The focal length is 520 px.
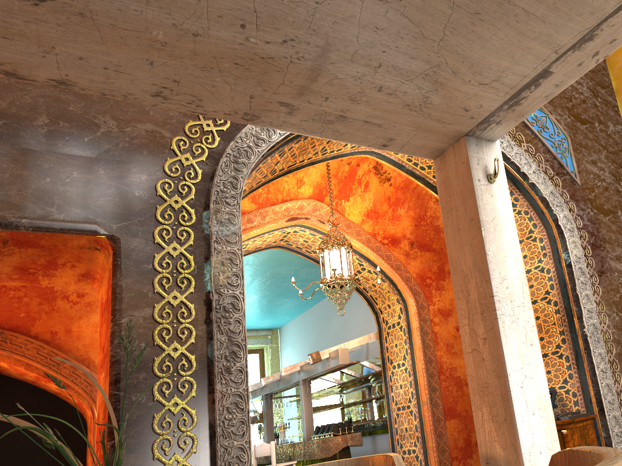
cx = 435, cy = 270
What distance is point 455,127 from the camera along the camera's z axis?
223 centimetres

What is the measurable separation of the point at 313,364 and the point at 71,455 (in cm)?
819

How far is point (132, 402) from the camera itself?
122 inches

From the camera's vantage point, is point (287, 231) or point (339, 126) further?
point (287, 231)

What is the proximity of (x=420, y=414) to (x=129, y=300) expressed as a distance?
18.0 feet

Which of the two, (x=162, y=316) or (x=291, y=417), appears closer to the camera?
(x=162, y=316)

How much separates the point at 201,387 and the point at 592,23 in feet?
9.92

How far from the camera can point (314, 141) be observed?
16.3ft

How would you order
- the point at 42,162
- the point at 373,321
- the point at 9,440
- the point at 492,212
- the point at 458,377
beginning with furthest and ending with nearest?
the point at 373,321, the point at 458,377, the point at 9,440, the point at 42,162, the point at 492,212

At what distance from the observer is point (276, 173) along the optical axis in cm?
516

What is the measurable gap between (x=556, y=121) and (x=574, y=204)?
1.16 m

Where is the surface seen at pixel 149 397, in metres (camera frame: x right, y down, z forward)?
(-1.73, 0.78, 3.16)

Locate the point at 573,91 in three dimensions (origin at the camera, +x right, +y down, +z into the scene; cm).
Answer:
(187, -247, 717)

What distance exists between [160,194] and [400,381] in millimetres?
5686

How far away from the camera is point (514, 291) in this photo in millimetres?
2190

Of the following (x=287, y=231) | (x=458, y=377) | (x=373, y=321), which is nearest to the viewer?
(x=287, y=231)

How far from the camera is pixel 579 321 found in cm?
571

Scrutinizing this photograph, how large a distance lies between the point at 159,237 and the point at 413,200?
5579mm

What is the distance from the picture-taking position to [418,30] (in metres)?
1.74

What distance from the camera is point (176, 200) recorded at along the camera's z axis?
3616 millimetres

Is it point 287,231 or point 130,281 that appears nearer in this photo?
point 130,281

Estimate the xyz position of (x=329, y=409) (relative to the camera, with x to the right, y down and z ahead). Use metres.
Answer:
(-2.24, 3.00, 11.14)

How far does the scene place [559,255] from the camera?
5948 mm
